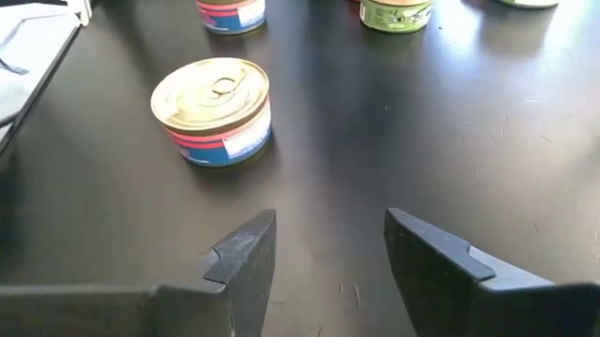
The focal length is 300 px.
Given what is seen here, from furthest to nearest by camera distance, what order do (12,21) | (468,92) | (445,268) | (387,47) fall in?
(12,21), (387,47), (468,92), (445,268)

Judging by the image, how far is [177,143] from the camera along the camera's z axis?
0.223 meters

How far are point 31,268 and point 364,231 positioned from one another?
8.37 inches

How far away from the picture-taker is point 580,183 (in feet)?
0.692

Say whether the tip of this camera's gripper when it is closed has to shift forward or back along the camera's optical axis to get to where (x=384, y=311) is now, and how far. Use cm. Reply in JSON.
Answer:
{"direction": "forward", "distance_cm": 5.6}

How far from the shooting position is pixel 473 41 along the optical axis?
1.109ft

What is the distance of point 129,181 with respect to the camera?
0.232m

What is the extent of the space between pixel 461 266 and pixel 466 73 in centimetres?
29.1

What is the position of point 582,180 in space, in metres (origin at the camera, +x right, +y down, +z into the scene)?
(0.195, 0.007, 0.213)

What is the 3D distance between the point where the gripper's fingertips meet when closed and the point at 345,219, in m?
0.096

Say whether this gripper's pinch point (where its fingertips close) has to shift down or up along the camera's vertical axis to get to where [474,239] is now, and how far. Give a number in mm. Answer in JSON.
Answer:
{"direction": "down", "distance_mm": 24}

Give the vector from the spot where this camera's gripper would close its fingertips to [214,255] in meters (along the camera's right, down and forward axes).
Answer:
(-0.032, 0.001, -0.039)

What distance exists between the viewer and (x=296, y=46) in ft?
1.146

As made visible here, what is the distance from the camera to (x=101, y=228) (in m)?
0.206

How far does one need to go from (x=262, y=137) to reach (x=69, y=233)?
14.8 centimetres

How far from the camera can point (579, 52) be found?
0.313m

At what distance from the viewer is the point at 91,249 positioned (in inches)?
7.76

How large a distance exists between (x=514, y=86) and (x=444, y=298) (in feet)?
0.954

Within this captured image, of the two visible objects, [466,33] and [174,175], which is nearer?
[174,175]

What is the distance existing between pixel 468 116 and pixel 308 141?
0.139m

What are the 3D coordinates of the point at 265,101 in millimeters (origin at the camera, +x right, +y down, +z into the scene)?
(-30, -51, 225)

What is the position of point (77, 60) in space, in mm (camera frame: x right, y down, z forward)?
(-270, -131, 356)

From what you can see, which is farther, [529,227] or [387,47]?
[387,47]

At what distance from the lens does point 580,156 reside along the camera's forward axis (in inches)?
8.93

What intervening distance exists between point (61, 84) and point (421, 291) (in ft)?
1.316

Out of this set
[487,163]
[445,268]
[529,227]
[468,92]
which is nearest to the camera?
[445,268]

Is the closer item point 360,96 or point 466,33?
point 360,96
